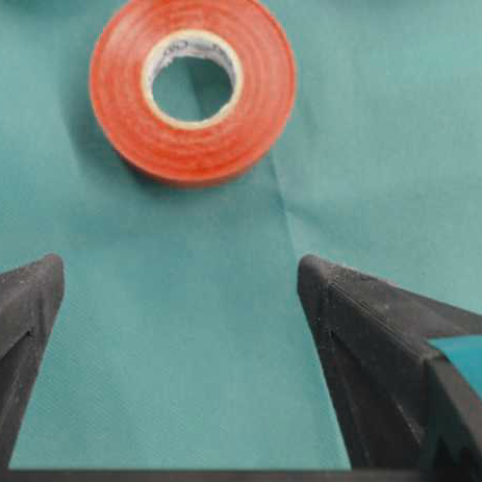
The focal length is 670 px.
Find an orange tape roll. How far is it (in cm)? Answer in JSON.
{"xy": [235, 33], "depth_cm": 24.3}
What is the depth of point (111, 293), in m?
0.253
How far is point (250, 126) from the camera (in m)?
0.239
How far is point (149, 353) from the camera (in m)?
0.250
